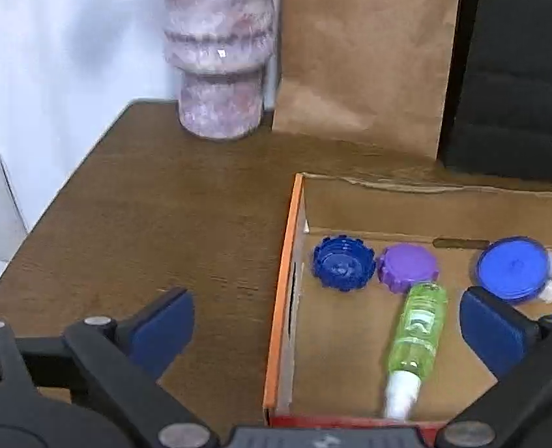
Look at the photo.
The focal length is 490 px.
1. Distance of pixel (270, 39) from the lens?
53.0 centimeters
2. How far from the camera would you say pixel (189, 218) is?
48.5 centimeters
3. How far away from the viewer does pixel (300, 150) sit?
57.7 centimeters
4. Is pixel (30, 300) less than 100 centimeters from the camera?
yes
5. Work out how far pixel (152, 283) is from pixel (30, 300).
11.6 centimeters
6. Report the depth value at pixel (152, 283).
42.0 centimeters
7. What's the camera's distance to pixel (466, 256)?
43.9 centimeters
